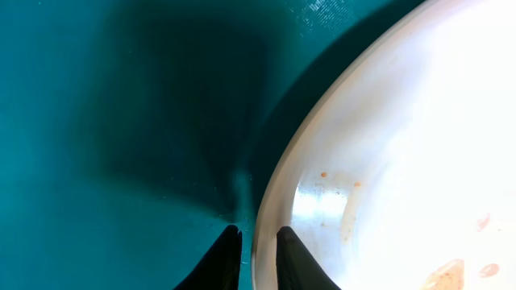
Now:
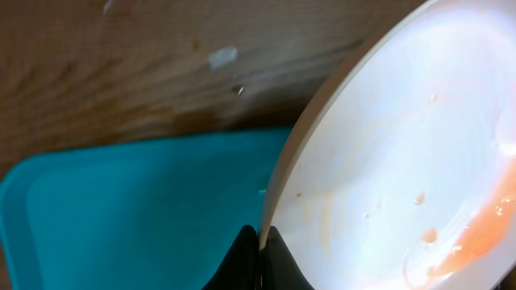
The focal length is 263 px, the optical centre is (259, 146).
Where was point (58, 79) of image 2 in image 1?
out of view
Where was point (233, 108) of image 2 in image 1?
out of view
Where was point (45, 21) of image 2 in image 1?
out of view
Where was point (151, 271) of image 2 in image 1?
[130, 248]
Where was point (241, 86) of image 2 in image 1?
out of view
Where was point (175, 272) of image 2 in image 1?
[187, 255]
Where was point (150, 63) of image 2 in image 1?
out of view
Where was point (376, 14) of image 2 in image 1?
out of view
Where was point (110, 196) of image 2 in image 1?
out of view
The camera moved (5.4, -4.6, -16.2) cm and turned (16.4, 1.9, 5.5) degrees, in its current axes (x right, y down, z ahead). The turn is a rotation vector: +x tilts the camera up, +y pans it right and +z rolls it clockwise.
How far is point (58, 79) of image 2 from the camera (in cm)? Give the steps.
Same point in image 1: out of view, so can't triangulate
Depth by eye ~ 22.6 cm
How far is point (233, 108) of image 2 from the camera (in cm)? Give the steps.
Same point in image 1: out of view, so can't triangulate
Depth by eye ~ 24.3 cm
